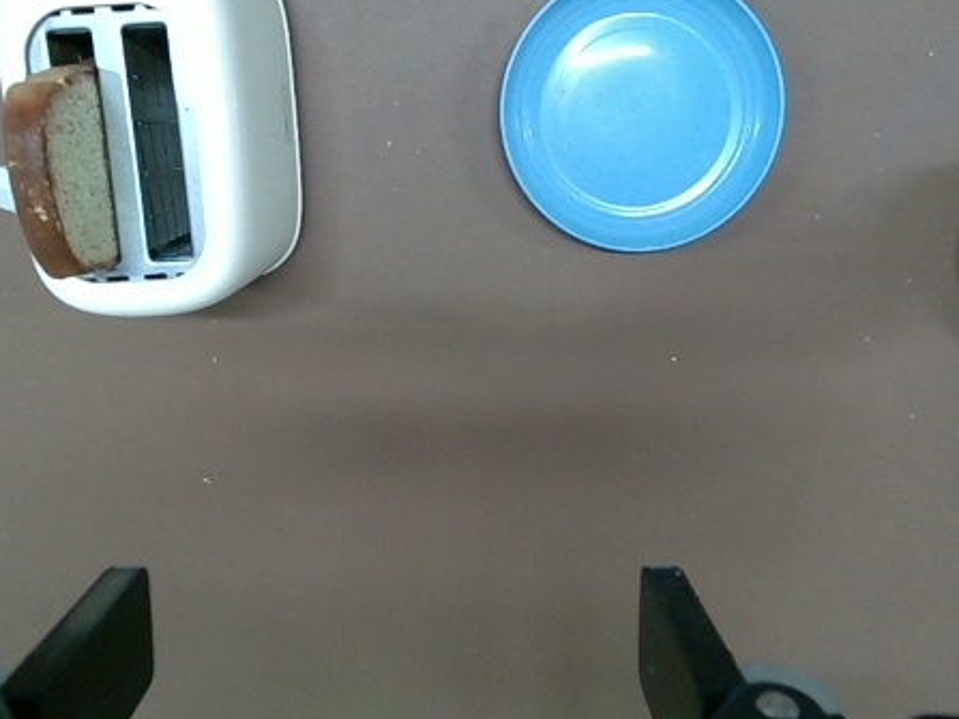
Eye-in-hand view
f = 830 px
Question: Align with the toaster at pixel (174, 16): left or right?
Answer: left

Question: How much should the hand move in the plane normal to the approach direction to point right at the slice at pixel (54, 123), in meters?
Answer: left: 0.181 m, up: 0.112 m

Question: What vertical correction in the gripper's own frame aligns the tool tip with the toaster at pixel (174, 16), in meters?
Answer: up: 0.173 m

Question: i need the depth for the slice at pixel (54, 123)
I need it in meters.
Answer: roughly 0.398 m

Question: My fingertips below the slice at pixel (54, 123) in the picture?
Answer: yes

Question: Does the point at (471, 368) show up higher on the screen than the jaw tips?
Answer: yes

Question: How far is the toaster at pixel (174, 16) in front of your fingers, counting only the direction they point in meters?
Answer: roughly 0.292 m

